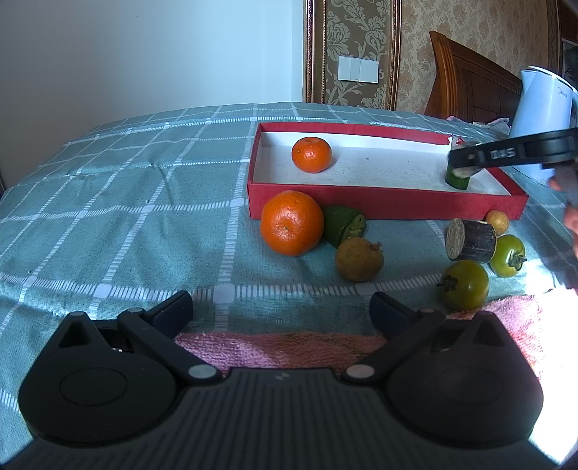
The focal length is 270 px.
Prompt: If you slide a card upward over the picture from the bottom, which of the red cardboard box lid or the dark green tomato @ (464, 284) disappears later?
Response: The red cardboard box lid.

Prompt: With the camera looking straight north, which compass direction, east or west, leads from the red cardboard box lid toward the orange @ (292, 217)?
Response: West.

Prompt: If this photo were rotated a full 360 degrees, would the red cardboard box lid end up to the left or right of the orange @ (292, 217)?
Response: Right.

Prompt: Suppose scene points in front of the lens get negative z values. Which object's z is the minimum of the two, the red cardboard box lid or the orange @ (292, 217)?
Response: The red cardboard box lid.

